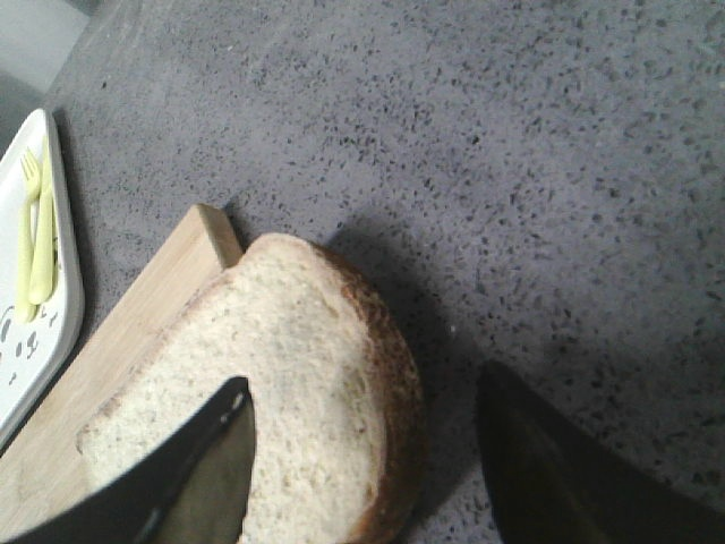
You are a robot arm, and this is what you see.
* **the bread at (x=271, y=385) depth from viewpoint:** 0.161 m
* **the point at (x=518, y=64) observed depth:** 0.177 m
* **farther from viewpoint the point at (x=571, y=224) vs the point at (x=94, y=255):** The point at (x=94, y=255)
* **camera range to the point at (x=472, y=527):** 0.145 m
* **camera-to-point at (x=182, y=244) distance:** 0.248 m
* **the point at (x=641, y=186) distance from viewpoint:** 0.142 m
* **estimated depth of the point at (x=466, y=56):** 0.193 m
